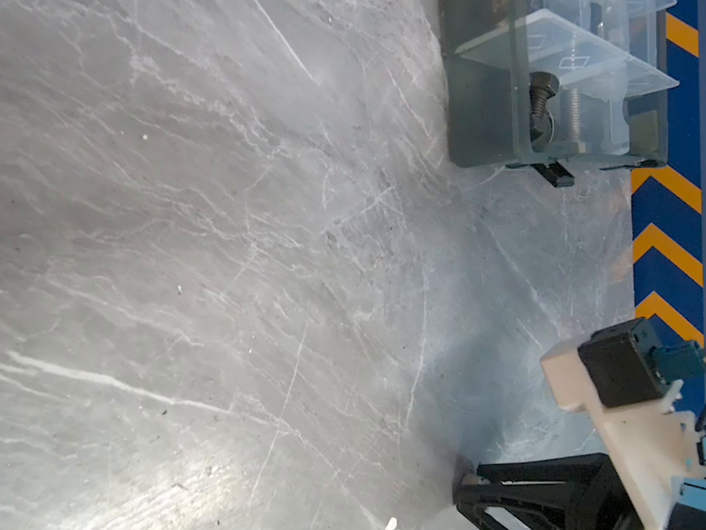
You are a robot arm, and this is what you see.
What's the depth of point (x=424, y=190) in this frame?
11 inches
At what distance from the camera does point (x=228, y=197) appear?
7 inches
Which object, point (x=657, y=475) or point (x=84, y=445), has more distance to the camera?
Point (x=657, y=475)
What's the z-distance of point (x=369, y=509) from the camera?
10 inches
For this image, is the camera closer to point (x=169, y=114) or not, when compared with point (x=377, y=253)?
Yes
